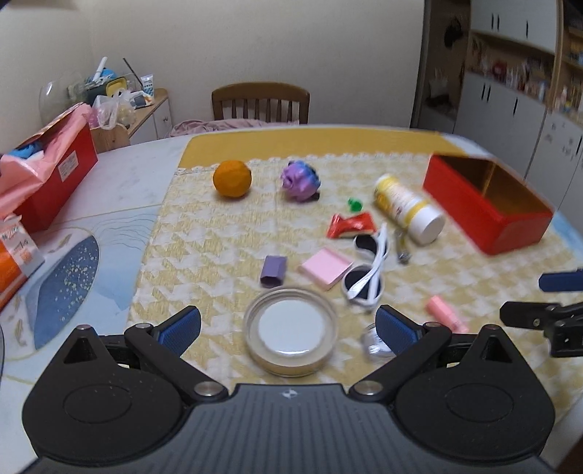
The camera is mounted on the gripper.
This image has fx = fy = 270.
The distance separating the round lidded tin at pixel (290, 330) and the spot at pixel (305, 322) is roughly 1.4 centimetres.
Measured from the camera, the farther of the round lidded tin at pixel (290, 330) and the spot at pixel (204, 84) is the spot at pixel (204, 84).
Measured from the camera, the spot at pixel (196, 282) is 27.1 centimetres away.
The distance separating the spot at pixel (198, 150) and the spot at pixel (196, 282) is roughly 35.7 centimetres.
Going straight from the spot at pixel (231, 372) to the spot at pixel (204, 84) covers 124.2 centimetres.
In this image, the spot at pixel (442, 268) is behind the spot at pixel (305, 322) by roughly 7.1 centimetres.
